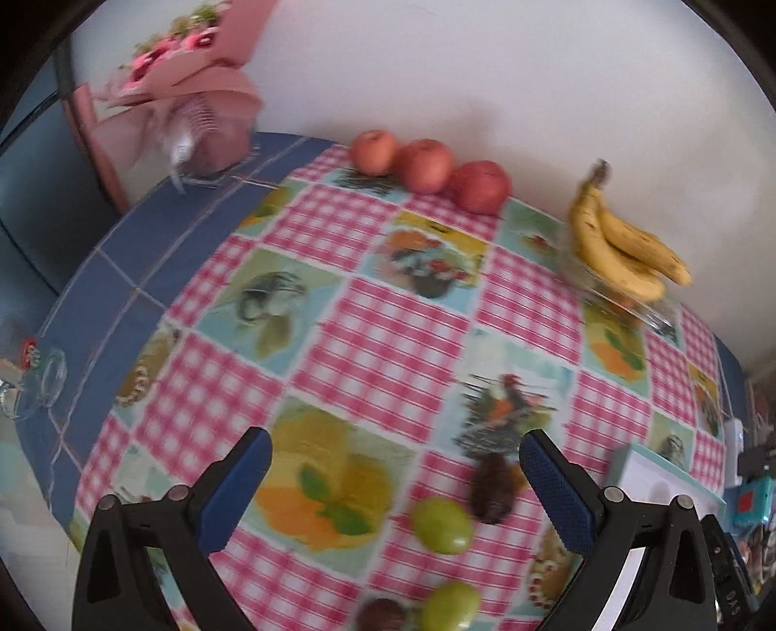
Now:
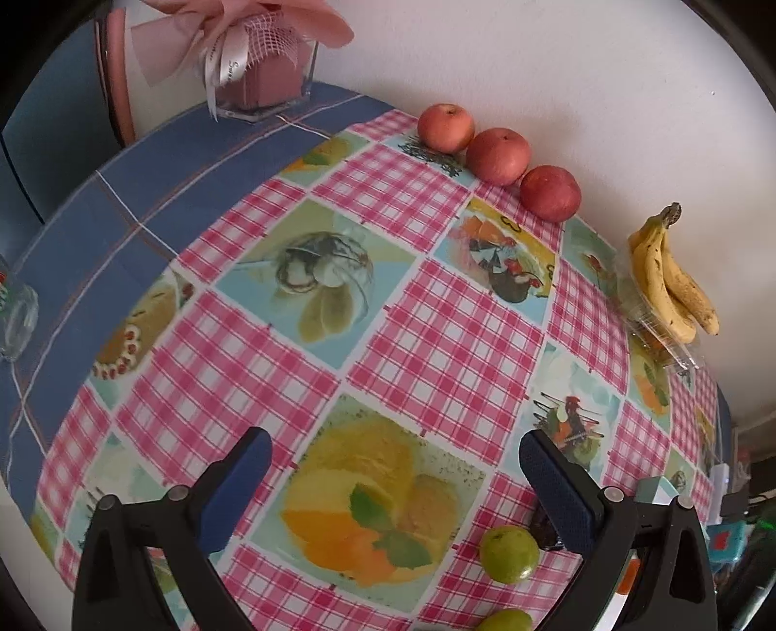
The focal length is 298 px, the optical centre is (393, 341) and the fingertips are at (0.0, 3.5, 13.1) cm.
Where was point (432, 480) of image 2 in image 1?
[363, 458]
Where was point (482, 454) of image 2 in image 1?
[410, 434]
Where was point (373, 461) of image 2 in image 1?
[313, 445]
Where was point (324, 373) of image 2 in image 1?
[274, 381]
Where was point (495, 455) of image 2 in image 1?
[423, 434]
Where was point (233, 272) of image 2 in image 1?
[207, 316]
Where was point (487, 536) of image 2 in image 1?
[422, 508]
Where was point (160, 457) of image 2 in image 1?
[166, 457]
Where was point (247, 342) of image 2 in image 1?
[219, 366]
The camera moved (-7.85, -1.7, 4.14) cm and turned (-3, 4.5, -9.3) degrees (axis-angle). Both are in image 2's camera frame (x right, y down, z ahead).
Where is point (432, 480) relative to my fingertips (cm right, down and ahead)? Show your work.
In image 1: (363, 458)
Lens distortion: small
Corrected for the turn = (363, 458) rotated by (3, -4.5, 9.3) degrees = (323, 434)
Shift in x = 323 − 432 = -109 px
Pixels from centre = 323 − 393 = -70 px
Depth = (focal length × move right − pixels from centre × move ahead) ÷ shift = (298 × (-7.85) − (-70) × 4.14) ÷ (-109) = (-2339.3 − (-289.8)) ÷ (-109) = -2049.5 ÷ (-109) = 18.8 cm
Right of the camera ≈ 2.7 cm
Down from the camera ≈ 9.5 cm
Offset = (right, down, depth) − fingertips = (2.7, 9.5, 18.8) − (0.0, 3.5, 13.1) = (2.7, 6.0, 5.7) cm
Is that point where the fingertips would close? no
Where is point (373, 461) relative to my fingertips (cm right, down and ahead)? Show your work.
In image 1: (313, 445)
Lens distortion: too large to triangulate
Depth ≈ 17.5 cm
Right of the camera ≈ -1.2 cm
Down from the camera ≈ 7.4 cm
Offset = (right, down, depth) − fingertips = (-1.2, 7.4, 17.5) − (0.0, 3.5, 13.1) = (-1.2, 3.9, 4.4) cm
Is that point where the fingertips would close? no
